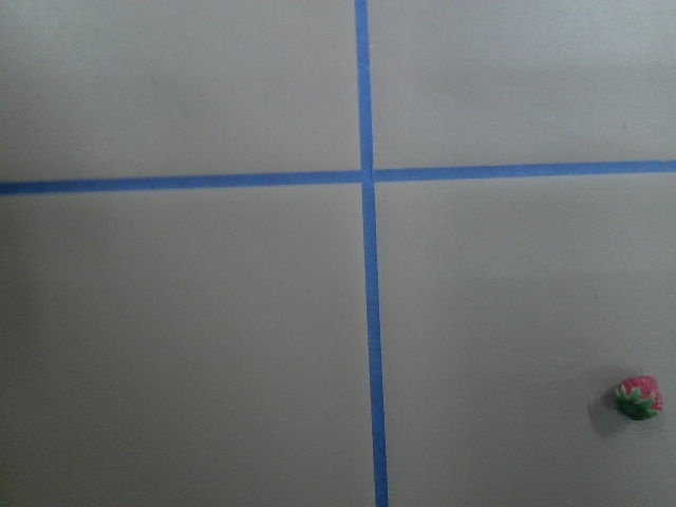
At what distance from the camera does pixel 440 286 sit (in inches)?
14.85

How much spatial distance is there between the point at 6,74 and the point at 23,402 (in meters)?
0.25

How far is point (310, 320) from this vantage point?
37.3 cm

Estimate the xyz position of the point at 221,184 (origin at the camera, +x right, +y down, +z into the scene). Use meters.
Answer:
(-0.089, -0.055, 0.374)

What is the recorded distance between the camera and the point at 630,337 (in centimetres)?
38.1

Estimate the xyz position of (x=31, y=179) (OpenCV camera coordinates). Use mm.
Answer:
(-232, -58, 369)

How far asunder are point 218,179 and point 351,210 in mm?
104

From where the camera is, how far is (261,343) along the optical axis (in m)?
0.37

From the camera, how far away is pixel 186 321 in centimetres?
37.0

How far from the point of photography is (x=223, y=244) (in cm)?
37.3

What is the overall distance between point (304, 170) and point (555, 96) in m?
0.20

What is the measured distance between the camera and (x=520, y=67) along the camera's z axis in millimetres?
384

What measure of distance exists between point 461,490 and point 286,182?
0.885 ft

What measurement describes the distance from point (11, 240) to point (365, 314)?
0.894 feet

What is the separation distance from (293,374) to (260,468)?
7.4cm

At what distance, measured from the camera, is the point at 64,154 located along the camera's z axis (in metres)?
0.37

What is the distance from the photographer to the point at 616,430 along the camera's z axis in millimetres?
379

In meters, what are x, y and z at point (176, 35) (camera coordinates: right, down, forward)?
(-0.124, -0.170, 0.376)
